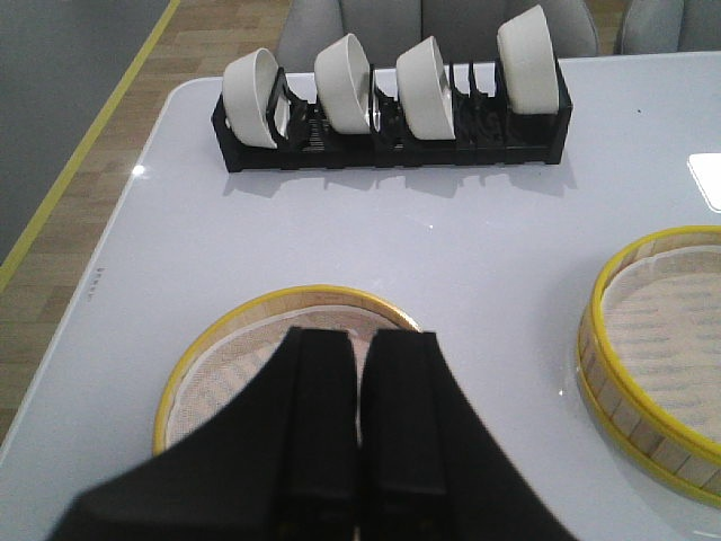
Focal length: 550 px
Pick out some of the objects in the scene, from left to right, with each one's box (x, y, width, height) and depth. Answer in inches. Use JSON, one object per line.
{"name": "round bamboo basket", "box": [153, 285, 266, 169], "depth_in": 18.6}
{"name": "black dish rack", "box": [212, 59, 360, 113], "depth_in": 26.3}
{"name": "white cup", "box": [222, 48, 68, 101], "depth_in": 24.5}
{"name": "gray chair", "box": [276, 0, 322, 72], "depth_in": 35.2}
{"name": "white cup", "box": [314, 34, 56, 100], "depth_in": 24.3}
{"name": "white cup", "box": [397, 36, 58, 104], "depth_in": 23.6}
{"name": "white cup", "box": [497, 6, 62, 108], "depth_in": 22.8}
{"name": "round bamboo basket", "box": [578, 227, 143, 280], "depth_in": 17.7}

